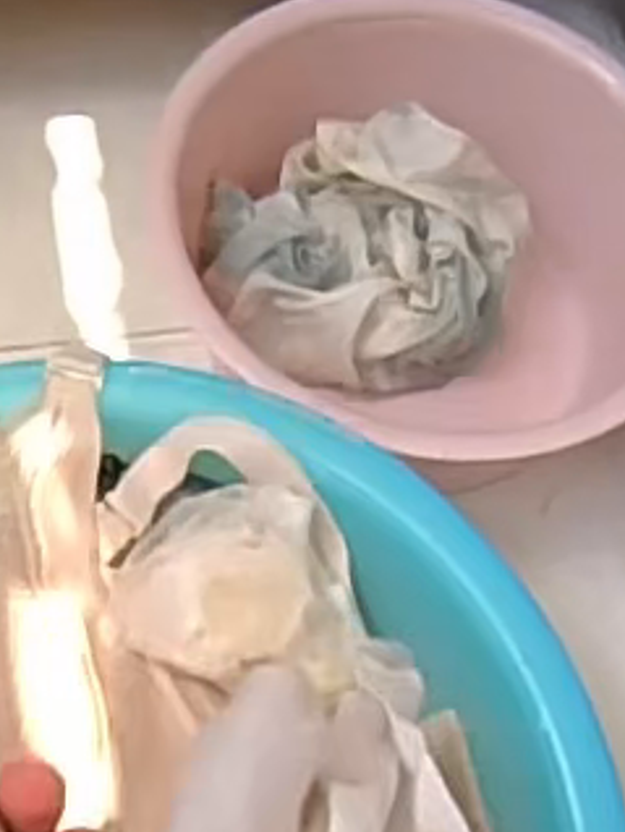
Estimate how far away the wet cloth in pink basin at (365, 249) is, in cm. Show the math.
Edge pixels: (202, 233), (528, 233)
Real span ≈ 16.2 cm
Span in the image = 528 - 202 = 326 px
Focal length ≈ 1510 px
Depth = focal length * real span / span in the image = 1510 * 16.2 / 326 = 75.0 cm
